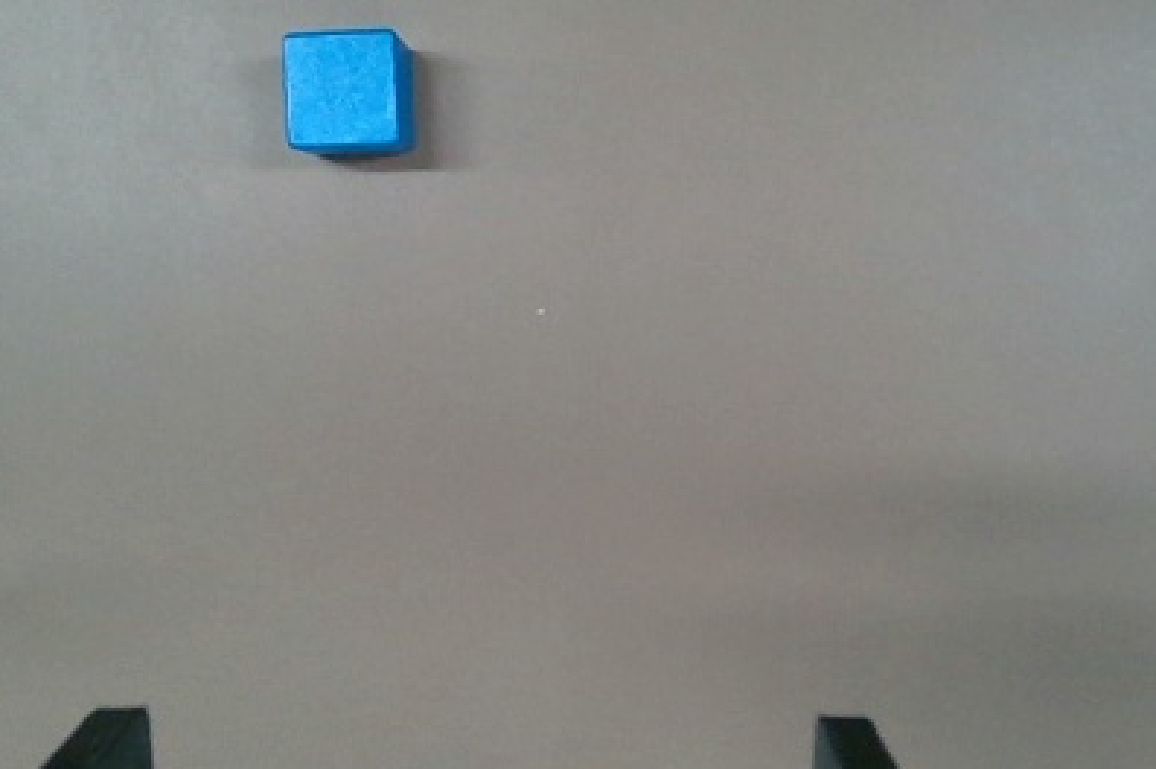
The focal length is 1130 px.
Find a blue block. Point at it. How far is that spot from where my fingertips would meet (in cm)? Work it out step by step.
Where the fingertips would meet: pixel (495, 744), depth: about 16.4 cm
Blue block: pixel (345, 80), depth: about 48.3 cm
Ahead = object depth - fingertip depth = 48.3 - 16.4 = 31.9 cm
Right of the fingertips: about -8.5 cm
Down from the fingertips: about -16.8 cm
Straight-line distance = sqrt(ahead^2 + right^2 + down^2) = sqrt(31.9^2 + (-8.5)^2 + (-16.8)^2) = 37.0 cm
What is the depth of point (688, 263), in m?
0.539
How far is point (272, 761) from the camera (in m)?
0.565
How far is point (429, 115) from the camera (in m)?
0.534
